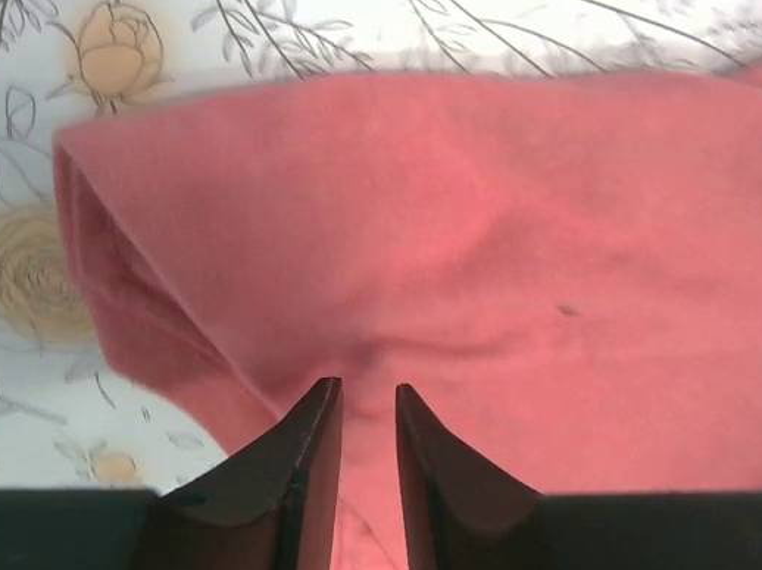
remaining fingertip advance to the pink cloth at [602, 265]? 28mm.
Is the floral cloth at [25, 49] inside 200mm of the manipulator's finger tips? Yes.
Is the pink cloth at [602, 265] left or right of the gripper, and by how much? Right: 63mm.
